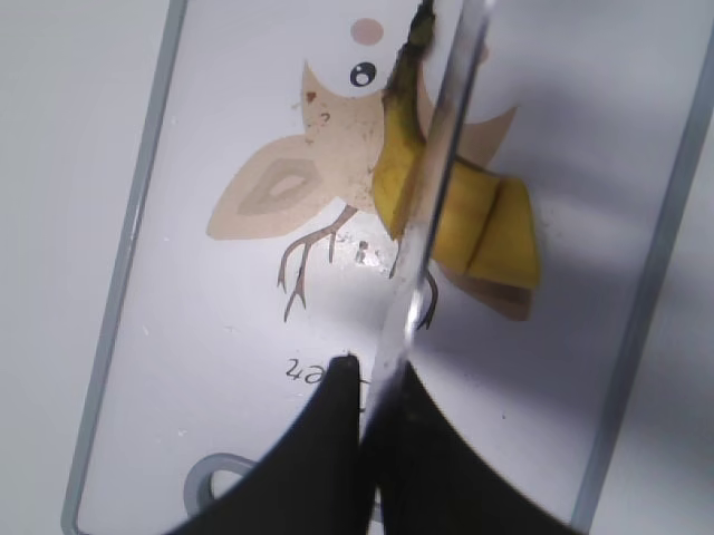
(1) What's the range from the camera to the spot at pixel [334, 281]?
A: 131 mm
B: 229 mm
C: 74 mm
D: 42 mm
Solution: B
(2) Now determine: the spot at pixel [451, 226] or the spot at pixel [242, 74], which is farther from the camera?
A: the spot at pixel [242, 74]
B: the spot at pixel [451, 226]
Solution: A
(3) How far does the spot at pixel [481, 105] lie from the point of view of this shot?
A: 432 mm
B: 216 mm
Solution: B
